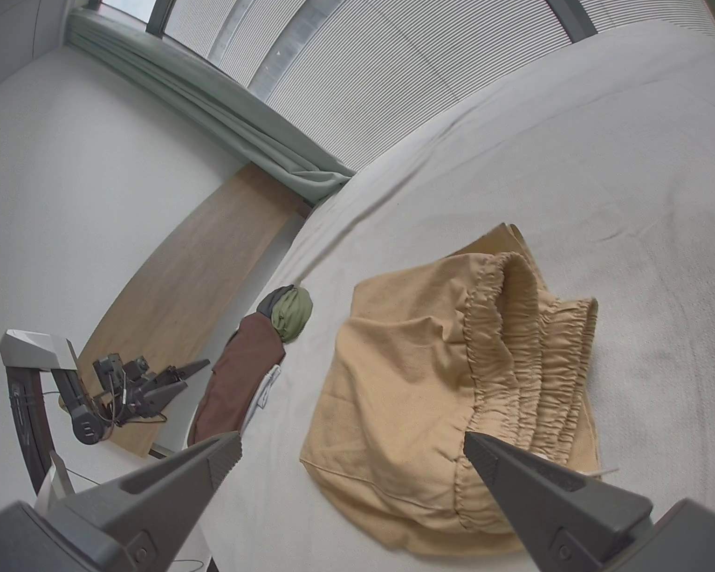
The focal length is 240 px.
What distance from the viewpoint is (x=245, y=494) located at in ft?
0.832

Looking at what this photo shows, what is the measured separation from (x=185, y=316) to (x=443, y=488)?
1.022 metres

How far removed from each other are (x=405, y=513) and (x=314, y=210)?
1357 millimetres

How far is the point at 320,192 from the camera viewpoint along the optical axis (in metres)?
1.271

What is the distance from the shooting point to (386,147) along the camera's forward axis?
1133mm

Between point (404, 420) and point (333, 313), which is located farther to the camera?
point (333, 313)

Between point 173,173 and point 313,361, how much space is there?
1262 millimetres

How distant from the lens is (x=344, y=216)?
76.6 centimetres

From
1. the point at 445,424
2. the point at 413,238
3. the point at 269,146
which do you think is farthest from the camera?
the point at 269,146

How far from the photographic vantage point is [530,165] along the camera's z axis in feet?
0.880

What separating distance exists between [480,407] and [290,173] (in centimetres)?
133.9

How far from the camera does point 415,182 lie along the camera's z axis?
520mm

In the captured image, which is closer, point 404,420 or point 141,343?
point 404,420

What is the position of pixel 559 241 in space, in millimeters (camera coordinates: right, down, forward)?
(178, -44, 178)

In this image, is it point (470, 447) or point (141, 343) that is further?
point (141, 343)

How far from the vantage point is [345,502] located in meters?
0.144

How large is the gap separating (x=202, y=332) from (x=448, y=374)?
0.968 m

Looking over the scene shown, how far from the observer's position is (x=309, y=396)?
31.0 cm

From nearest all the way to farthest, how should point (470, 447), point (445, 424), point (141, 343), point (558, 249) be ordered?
point (470, 447) < point (445, 424) < point (558, 249) < point (141, 343)

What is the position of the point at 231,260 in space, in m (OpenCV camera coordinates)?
(-0.569, -0.124, 1.022)

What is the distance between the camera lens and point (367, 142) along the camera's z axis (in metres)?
1.136

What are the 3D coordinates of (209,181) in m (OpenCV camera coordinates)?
(-0.759, -0.561, 1.099)

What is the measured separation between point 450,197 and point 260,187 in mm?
1187
